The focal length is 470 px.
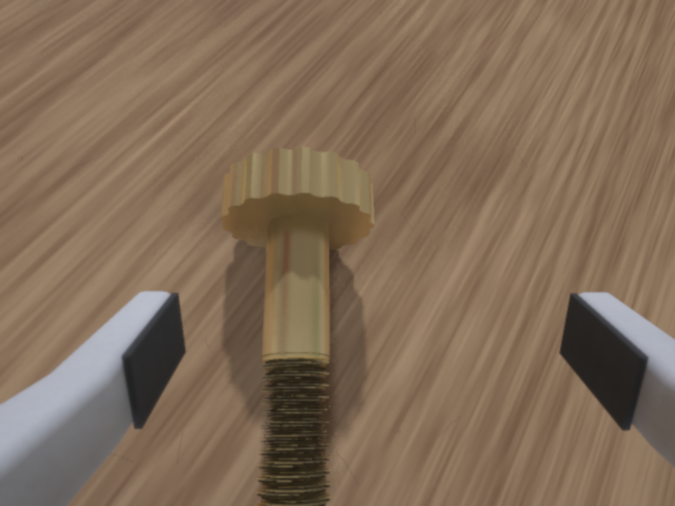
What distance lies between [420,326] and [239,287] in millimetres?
68

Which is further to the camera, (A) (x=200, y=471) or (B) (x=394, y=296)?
(B) (x=394, y=296)

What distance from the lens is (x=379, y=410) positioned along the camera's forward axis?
161 mm

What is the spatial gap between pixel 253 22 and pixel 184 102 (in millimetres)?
52

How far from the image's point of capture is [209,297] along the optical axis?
157 mm

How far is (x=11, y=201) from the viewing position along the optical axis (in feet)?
0.491

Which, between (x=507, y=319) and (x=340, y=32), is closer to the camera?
(x=507, y=319)

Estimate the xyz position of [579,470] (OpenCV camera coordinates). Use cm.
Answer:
(9.0, 8.1, 17.5)

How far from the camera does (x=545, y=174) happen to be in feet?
0.722

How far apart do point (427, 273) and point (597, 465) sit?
96 mm

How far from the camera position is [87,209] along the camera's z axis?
0.156 meters

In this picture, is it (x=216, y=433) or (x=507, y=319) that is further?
(x=507, y=319)

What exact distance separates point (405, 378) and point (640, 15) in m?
0.276

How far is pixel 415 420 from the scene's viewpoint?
164 millimetres

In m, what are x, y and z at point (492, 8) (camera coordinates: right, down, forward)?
(0.082, -0.129, 0.249)

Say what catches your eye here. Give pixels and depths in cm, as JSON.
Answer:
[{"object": "bolt", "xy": [296, 296], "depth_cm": 13.1}]

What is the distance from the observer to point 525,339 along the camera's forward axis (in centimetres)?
18.7

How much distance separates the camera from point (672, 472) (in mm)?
186
